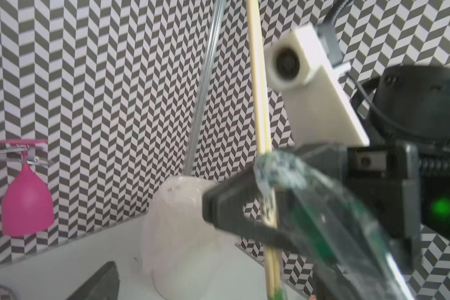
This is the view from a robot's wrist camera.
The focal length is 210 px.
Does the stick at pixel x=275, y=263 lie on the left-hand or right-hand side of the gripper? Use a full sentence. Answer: Measured against the claw, the stick at pixel x=275, y=263 lies right.
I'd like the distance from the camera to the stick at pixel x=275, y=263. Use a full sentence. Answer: The camera sees the stick at pixel x=275, y=263 at a depth of 4.3 in.
